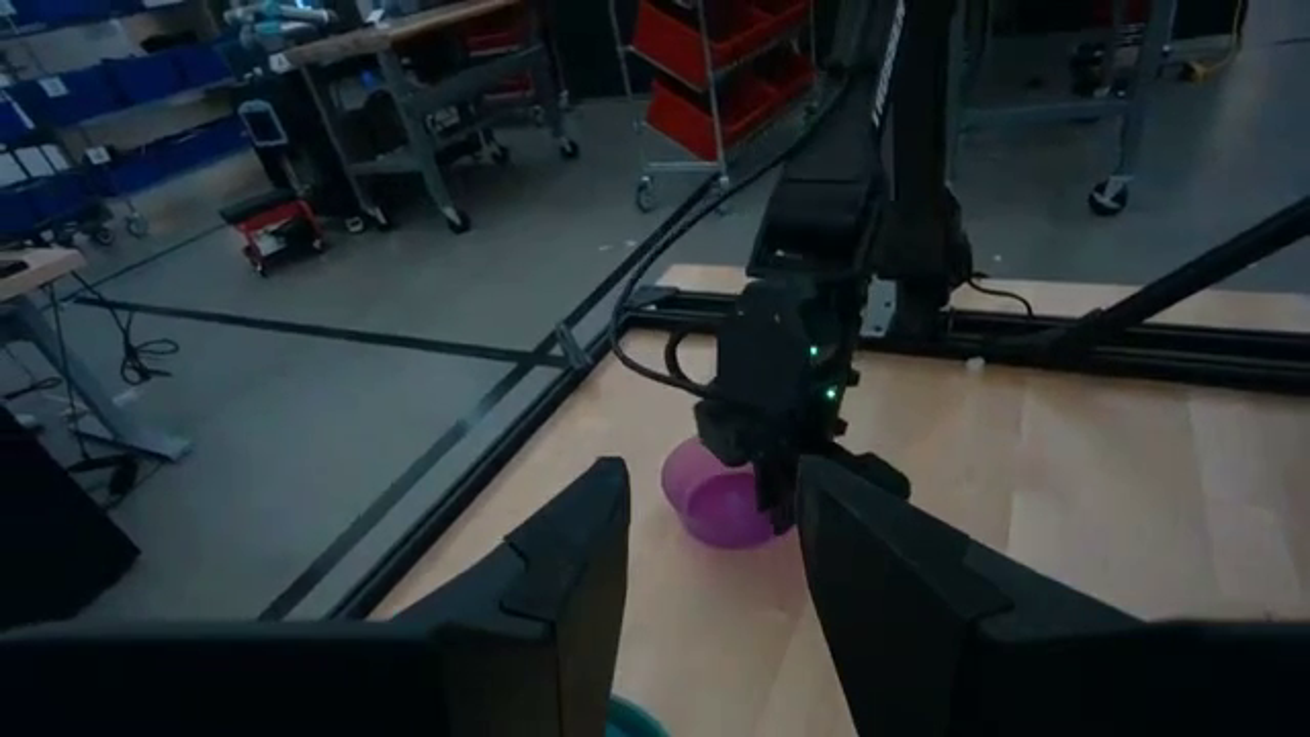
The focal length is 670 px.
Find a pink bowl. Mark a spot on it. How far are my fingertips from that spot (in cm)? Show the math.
Where the fingertips would meet: at (721, 490), depth ≈ 11.0 cm
Pink bowl: at (707, 488), depth ≈ 55.4 cm
Forward = object depth - fingertip depth = 55.4 - 11.0 = 44.4 cm
Right of the fingertips ≈ 3.0 cm
Down from the fingertips ≈ 7.6 cm
Straight-line distance = sqrt(forward^2 + right^2 + down^2) = sqrt(44.4^2 + 3.0^2 + 7.6^2) = 45.1 cm
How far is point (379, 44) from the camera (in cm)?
323.5
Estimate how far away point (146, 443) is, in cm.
229.8
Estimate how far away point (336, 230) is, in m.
3.999
